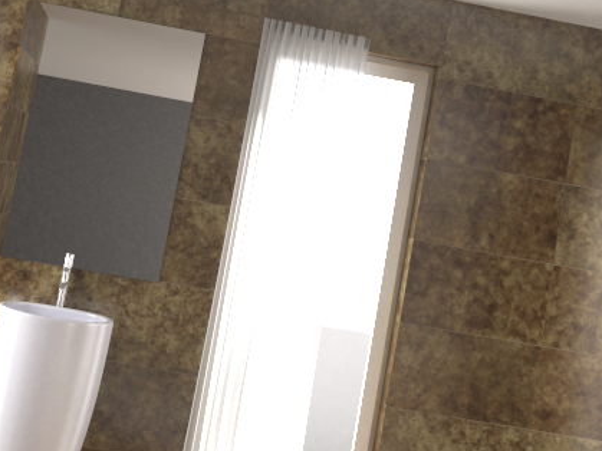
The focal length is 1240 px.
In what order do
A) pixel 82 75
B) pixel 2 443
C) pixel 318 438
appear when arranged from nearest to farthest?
pixel 2 443 < pixel 82 75 < pixel 318 438

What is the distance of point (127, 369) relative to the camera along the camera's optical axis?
5.32 metres

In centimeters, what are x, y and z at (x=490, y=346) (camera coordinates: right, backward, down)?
(82, -552, 51)

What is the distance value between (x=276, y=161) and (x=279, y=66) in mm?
408

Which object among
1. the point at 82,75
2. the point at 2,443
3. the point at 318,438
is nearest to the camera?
the point at 2,443

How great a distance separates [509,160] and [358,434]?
1.36m

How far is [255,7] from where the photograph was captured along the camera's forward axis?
210 inches

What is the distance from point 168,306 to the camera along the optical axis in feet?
17.5

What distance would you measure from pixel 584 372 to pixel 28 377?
2392 millimetres

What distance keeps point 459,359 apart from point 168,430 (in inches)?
50.1

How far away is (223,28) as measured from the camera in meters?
5.32

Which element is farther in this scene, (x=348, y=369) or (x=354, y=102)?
(x=348, y=369)

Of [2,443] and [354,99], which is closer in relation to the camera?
[2,443]

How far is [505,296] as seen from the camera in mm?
5523

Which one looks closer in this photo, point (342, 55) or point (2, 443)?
point (2, 443)

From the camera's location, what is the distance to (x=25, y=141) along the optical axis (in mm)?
5220

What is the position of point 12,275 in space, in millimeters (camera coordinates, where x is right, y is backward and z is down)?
(-1202, -5243, 197)

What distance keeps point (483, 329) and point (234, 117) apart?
1419 millimetres

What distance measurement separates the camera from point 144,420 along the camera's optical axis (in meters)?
5.34

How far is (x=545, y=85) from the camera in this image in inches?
217

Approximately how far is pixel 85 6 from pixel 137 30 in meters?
0.24

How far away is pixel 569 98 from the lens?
5.53 metres

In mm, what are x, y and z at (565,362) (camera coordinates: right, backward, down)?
(1152, -5571, 584)
